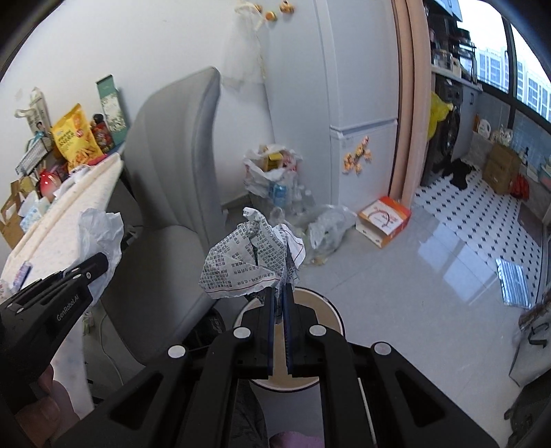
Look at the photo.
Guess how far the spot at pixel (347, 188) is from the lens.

Its depth is about 90.6 cm.

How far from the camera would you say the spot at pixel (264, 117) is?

Roughly 107.3 cm.

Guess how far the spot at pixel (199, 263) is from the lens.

Somewhere near 54.6 cm.

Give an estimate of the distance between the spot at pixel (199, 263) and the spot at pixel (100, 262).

Around 41.5 cm, point to point.

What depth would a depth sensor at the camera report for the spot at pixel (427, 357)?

Around 58.8 cm.

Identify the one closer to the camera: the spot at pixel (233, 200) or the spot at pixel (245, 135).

The spot at pixel (245, 135) is closer to the camera.

